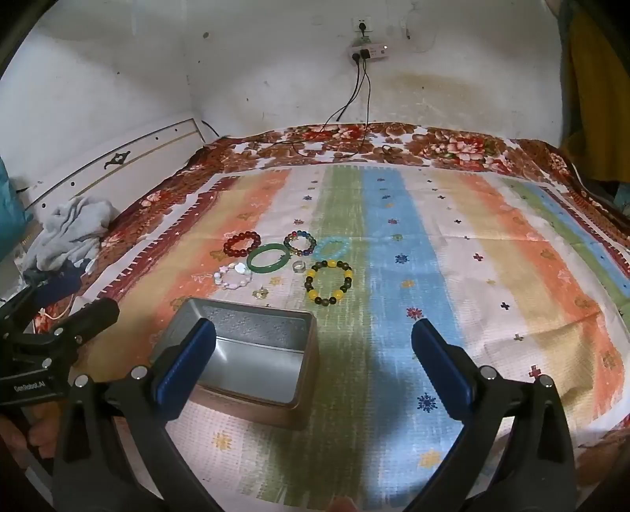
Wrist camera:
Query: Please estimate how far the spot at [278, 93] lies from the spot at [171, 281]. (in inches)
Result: 42.8 inches.
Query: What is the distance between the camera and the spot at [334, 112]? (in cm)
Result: 103.8 centimetres.
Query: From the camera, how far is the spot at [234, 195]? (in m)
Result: 0.653 metres.
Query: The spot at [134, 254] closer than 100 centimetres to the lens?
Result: Yep.
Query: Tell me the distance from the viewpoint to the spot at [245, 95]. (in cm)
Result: 104.7 centimetres.
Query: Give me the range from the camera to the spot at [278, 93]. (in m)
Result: 1.022 metres.
